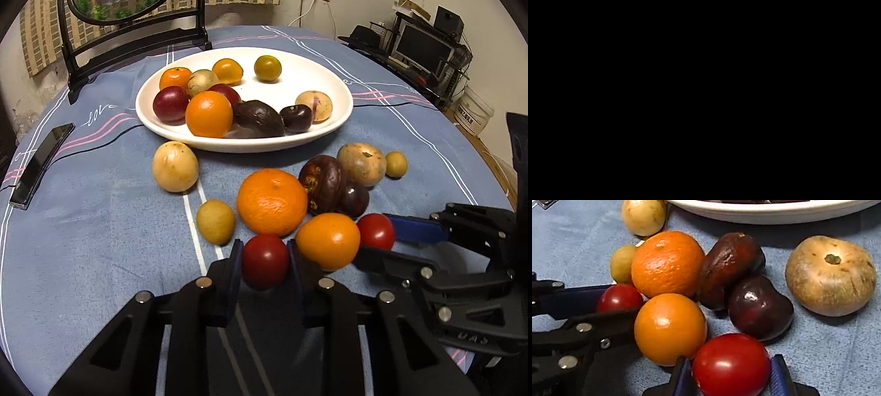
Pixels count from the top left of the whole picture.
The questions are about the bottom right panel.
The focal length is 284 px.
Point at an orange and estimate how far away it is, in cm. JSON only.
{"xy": [670, 328], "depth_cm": 12.2}
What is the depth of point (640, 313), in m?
0.13
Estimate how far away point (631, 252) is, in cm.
17.5
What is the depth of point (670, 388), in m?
0.09
